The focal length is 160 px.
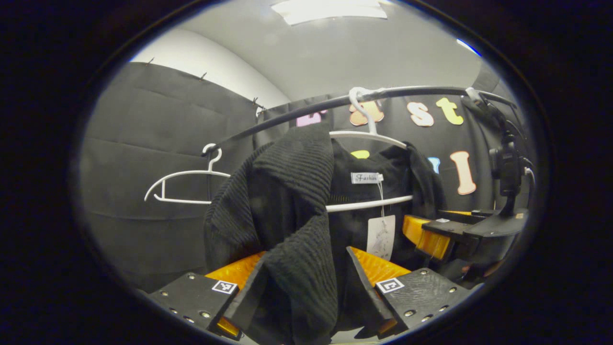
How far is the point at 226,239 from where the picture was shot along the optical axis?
10.7cm

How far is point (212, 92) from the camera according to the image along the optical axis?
96.7 centimetres

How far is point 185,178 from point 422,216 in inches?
41.66

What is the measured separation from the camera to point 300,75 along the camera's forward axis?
7.119 feet

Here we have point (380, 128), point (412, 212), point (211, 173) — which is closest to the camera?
point (412, 212)

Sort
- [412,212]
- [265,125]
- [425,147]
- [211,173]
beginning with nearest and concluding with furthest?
[412,212], [265,125], [211,173], [425,147]

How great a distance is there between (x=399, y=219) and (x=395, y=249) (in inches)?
2.28

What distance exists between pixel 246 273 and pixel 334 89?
10.019 feet

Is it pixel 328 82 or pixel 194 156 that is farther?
pixel 328 82

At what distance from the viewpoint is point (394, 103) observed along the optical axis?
0.828 meters

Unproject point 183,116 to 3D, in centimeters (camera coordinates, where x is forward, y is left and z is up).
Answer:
(72.8, 85.1, 45.4)

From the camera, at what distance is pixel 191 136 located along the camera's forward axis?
2.610ft

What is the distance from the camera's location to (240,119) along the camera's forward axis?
4.093 feet

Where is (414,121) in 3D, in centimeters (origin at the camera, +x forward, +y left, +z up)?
(73.1, -68.5, 37.8)

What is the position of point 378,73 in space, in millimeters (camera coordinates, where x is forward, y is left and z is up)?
(1755, -1175, 1857)

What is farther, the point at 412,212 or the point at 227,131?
the point at 227,131

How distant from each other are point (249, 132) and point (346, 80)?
2.625m

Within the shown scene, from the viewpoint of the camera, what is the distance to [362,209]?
0.663ft

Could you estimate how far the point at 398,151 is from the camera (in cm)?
23.4

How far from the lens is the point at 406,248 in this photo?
18.1 centimetres

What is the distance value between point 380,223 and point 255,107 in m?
1.707

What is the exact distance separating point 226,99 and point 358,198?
146.2 centimetres
